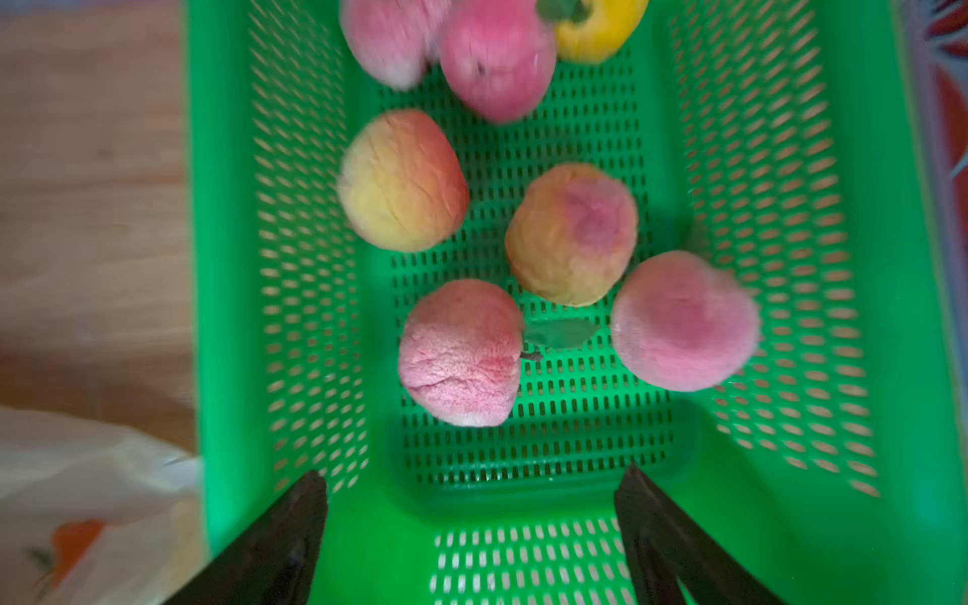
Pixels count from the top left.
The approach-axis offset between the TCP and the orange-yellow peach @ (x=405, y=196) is 4.0 inches.
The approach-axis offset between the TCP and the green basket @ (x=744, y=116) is 5.2 inches.
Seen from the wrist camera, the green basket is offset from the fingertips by 5.4 inches right.
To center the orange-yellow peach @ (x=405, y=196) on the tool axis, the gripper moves 1.3 inches left and 2.2 inches up.
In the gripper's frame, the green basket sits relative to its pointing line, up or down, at 3.4 inches up.
